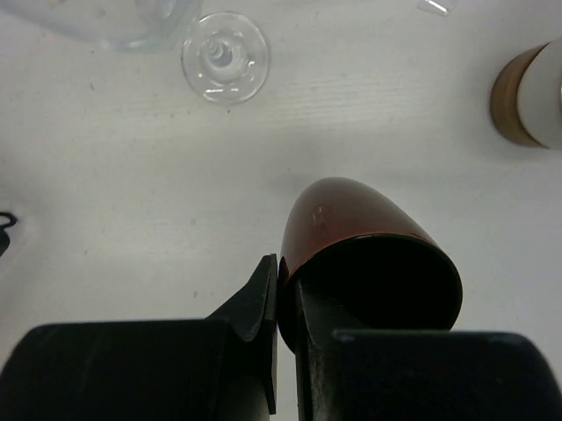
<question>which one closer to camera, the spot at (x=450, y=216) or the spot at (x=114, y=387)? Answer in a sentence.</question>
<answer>Comparing the spot at (x=450, y=216) with the spot at (x=114, y=387), the nearer to the camera is the spot at (x=114, y=387).</answer>
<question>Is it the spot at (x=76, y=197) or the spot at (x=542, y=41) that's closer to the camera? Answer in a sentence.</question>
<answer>Comparing the spot at (x=76, y=197) and the spot at (x=542, y=41), the smaller distance from the camera belongs to the spot at (x=542, y=41).</answer>
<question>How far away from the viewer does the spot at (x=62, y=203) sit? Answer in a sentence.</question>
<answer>As far as I can tell, the spot at (x=62, y=203) is 28.5 centimeters from the camera.</answer>
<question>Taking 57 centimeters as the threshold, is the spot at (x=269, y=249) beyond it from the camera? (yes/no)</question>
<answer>No.</answer>
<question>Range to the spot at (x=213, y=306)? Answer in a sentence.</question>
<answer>The spot at (x=213, y=306) appears at a camera distance of 30.0 centimeters.</answer>
